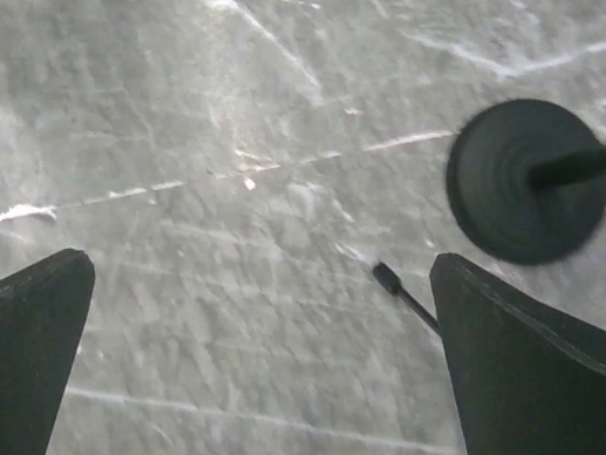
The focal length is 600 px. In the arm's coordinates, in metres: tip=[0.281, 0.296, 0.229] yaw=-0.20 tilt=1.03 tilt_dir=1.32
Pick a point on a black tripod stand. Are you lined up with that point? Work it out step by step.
Black tripod stand: at (529, 161)
Where the gripper would land if lowered vertically: (238, 280)
Offset right in the image ≈ 0.184 m
Offset up in the image ≈ 0.075 m
Image right, in the arm's axes = (cos(yaw), sin(yaw)) = (cos(-0.20), sin(-0.20)) = (0.980, -0.199)
Image up, in the arm's axes = (-sin(yaw), cos(yaw)) = (0.199, 0.980)
Move = offset right × image right + offset up × image up = 0.184 × (0.980, -0.199) + 0.075 × (0.199, 0.980) = (0.195, 0.037) m
Target = tip + move = (0.281, 0.296) + (0.195, 0.037) = (0.476, 0.333) m
Distance to move = √(0.195² + 0.037²) = 0.198 m
Lined up (within 0.02 m)? 0.198 ≥ 0.02, so no
